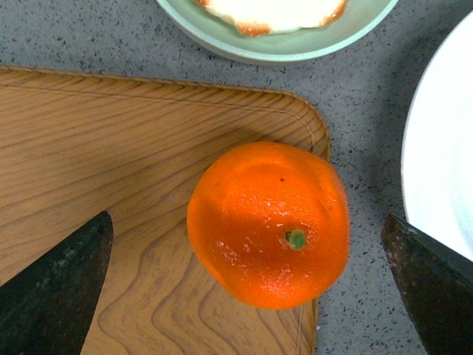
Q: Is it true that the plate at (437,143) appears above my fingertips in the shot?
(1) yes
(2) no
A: 1
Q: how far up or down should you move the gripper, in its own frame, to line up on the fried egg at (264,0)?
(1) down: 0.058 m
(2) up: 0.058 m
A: 2
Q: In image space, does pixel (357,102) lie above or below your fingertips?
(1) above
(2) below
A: 1
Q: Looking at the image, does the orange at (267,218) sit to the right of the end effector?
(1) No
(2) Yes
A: 2
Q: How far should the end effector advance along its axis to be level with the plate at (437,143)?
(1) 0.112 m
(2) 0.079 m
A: 2
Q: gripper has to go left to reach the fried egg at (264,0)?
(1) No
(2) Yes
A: 1
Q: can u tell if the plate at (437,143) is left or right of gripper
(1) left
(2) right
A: 2
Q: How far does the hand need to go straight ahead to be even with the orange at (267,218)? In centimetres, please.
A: 1.9 cm
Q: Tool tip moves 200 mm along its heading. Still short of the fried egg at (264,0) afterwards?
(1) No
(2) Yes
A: 1
